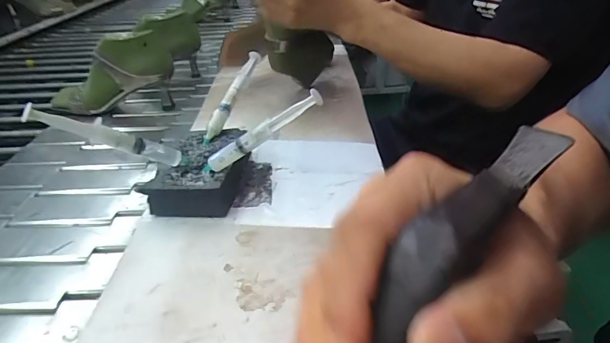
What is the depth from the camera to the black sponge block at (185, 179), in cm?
44.1
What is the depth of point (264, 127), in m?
0.37
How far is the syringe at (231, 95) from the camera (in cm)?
49.7
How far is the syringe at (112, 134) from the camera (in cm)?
37.4
